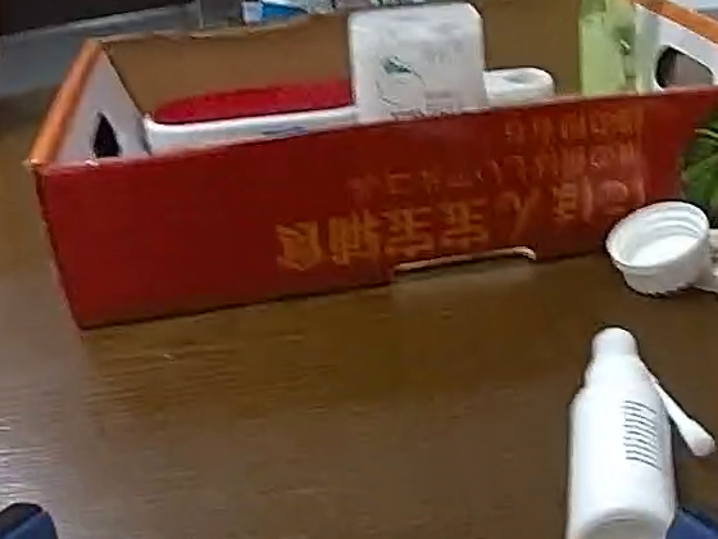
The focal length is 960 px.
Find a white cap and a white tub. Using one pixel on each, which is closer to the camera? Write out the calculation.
White cap: pixel (658, 245), depth ≈ 35.3 cm
White tub: pixel (418, 62), depth ≈ 43.9 cm
Compare the depths: 35.3 < 43.9
Closer to the camera: white cap
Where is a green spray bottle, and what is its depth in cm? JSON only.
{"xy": [601, 23], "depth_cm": 49.1}
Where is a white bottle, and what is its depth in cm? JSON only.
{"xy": [618, 466], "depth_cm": 23.3}
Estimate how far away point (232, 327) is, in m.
0.364
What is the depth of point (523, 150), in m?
0.361
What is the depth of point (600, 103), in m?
0.357
